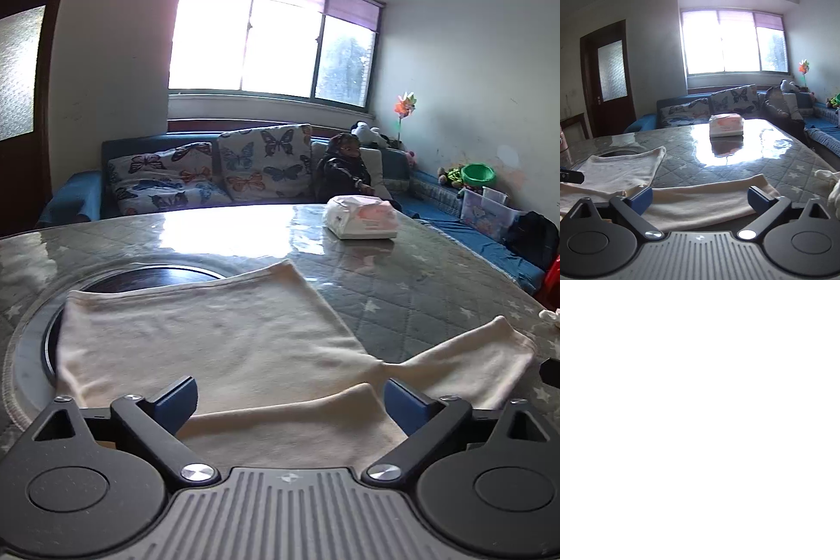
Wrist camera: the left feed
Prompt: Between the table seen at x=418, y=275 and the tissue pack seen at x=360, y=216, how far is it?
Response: About 15 centimeters.

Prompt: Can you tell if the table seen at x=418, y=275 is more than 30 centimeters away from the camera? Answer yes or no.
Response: Yes.

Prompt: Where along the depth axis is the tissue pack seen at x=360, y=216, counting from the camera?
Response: About 54 centimeters.

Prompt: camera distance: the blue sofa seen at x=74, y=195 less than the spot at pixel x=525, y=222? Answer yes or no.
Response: Yes.

